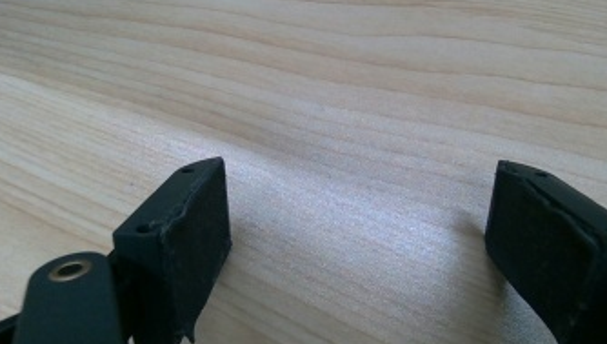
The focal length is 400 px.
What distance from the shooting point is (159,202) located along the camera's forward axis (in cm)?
7.1

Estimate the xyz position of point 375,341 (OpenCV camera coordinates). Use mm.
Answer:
(17, 41, 94)

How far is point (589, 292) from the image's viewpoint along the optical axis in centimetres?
6.2

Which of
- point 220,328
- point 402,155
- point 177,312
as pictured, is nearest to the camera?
point 177,312

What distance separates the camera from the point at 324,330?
0.313 feet

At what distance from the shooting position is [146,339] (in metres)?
0.068

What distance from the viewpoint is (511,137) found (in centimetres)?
11.9

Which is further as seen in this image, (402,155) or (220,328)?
(402,155)

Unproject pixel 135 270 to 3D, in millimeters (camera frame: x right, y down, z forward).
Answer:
(-27, 16, 64)

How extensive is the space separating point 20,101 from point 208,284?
0.101 meters

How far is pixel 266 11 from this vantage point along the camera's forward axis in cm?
14.8

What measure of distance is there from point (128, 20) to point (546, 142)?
0.493 feet

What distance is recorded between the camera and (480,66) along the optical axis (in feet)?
0.435

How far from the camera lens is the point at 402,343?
0.093 meters

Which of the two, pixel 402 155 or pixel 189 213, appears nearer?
pixel 189 213

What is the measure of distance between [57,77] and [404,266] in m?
0.128

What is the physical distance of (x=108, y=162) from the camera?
12.0cm

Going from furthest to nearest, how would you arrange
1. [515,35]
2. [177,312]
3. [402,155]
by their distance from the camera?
[515,35] > [402,155] > [177,312]

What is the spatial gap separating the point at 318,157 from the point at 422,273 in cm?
4.4

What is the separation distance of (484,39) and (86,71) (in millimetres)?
139

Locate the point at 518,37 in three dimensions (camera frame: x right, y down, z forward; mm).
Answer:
(78, -49, 139)
